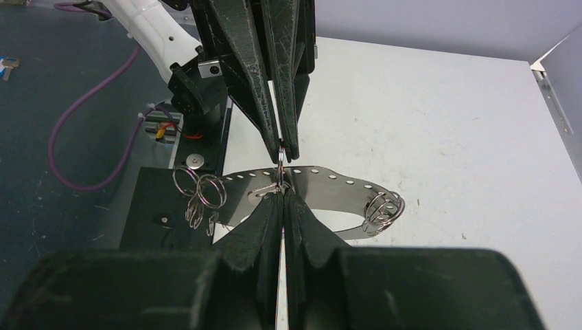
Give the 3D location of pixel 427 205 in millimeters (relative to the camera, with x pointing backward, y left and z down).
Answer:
(-527, -246, 72)

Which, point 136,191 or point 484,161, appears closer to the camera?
point 136,191

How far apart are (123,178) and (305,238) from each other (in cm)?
48.1

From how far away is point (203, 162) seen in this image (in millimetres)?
505

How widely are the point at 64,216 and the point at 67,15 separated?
1.491 ft

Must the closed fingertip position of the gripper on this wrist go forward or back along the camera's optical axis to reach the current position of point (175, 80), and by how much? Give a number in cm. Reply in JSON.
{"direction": "forward", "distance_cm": 26.3}

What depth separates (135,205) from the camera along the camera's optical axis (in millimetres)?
463

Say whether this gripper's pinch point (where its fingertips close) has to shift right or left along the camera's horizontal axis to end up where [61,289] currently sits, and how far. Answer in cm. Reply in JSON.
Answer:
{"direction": "left", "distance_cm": 2.1}

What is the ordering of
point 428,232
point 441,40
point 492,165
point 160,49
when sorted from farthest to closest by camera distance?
point 441,40 > point 492,165 > point 428,232 > point 160,49

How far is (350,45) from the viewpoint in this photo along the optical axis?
0.689 meters

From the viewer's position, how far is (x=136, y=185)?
1.564ft

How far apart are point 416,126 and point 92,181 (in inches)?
23.54

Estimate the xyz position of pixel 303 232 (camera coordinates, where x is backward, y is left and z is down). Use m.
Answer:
(-0.094, -0.004, 0.021)

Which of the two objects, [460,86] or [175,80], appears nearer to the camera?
[175,80]

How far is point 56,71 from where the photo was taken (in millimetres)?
562

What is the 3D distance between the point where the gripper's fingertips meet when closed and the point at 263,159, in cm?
38.3

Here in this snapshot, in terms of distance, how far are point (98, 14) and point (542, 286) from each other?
99.2cm

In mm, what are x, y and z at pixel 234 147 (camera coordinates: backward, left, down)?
(-534, 97, -30)

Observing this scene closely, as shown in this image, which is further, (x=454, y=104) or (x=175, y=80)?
(x=454, y=104)

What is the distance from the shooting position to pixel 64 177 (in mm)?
473

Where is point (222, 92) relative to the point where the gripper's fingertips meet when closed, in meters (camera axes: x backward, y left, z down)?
(-0.294, 0.096, -0.125)

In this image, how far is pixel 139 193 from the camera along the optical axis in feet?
1.548

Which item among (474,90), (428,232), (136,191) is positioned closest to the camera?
(136,191)

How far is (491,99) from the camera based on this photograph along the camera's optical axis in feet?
2.182

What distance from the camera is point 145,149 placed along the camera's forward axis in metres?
0.510

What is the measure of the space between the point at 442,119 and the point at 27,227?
75.5cm

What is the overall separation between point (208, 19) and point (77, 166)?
17.58 inches
